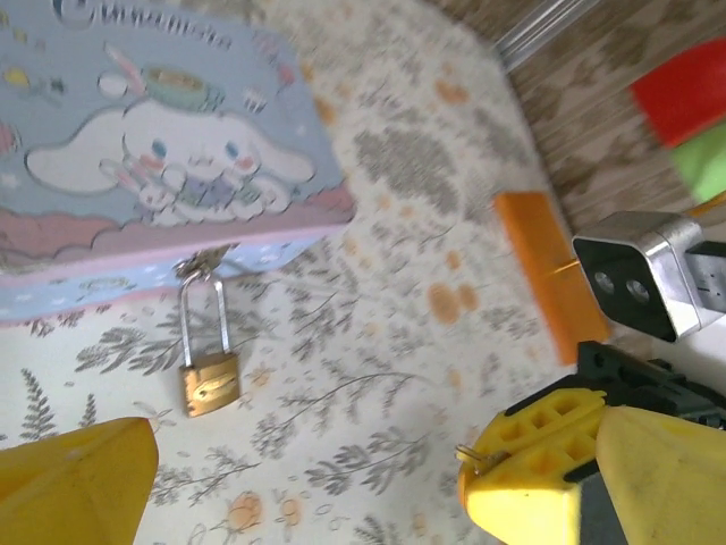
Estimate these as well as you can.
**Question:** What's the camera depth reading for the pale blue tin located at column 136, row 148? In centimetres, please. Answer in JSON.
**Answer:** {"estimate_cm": 18.1}

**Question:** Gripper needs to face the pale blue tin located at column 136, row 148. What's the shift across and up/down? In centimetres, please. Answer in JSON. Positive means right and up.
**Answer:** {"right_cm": -9.7, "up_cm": 3.9}

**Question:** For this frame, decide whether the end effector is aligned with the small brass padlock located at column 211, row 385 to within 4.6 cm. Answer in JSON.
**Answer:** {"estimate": false}

